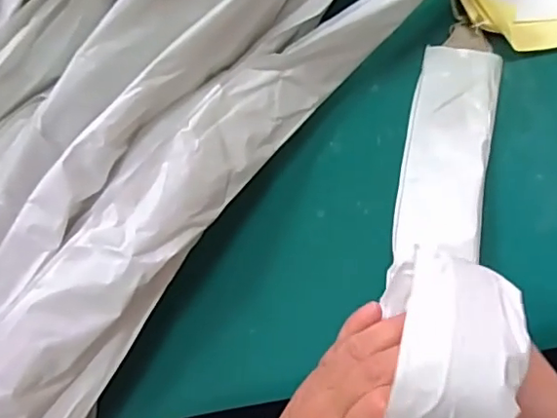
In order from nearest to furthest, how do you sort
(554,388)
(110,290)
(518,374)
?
(518,374) → (554,388) → (110,290)

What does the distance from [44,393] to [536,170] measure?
0.341 m

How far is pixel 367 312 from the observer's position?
0.298 m

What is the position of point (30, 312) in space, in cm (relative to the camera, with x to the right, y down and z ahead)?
(-14.1, 5.9, 34.4)

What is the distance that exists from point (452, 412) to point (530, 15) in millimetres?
292

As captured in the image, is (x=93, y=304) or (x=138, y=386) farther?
(x=138, y=386)

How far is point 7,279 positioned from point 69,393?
7.8cm

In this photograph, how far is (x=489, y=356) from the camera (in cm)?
23.6

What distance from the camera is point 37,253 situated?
35.0 cm

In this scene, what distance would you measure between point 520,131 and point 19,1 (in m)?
0.328

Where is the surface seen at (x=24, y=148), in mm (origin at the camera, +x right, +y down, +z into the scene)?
(-154, -37, 366)

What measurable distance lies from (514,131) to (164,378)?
0.297m

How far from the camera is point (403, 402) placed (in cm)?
23.9

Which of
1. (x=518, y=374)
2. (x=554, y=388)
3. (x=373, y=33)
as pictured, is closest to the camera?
(x=518, y=374)

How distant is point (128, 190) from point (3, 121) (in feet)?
0.355

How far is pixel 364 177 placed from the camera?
396 mm

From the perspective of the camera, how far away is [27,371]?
13.52 inches

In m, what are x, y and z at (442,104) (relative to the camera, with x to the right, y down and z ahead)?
(0.113, -0.072, 0.381)

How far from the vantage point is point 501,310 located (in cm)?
25.4

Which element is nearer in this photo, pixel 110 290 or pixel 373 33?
pixel 110 290

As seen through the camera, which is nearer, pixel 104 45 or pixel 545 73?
pixel 104 45

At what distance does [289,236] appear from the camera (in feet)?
1.292

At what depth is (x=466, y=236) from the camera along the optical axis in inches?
13.69
